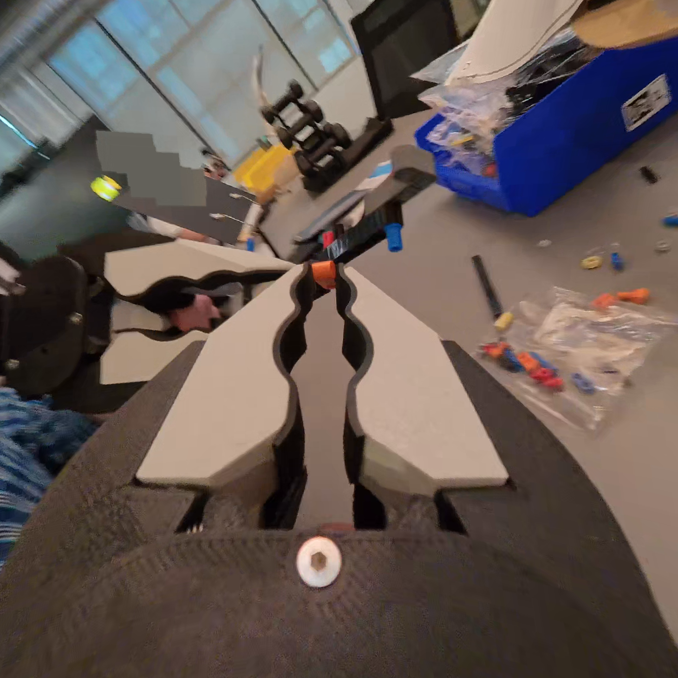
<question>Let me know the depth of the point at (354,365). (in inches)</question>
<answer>4.4 in or so.</answer>
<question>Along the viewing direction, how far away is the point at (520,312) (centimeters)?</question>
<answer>Approximately 32.0 cm.</answer>
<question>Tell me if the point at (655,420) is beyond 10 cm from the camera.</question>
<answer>yes</answer>
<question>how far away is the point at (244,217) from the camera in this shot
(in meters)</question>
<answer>The point at (244,217) sits about 0.985 m away.</answer>
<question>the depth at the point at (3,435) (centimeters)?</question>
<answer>It's about 30.4 cm away.</answer>
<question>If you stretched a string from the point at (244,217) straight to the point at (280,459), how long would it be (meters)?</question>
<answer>1.012 m</answer>
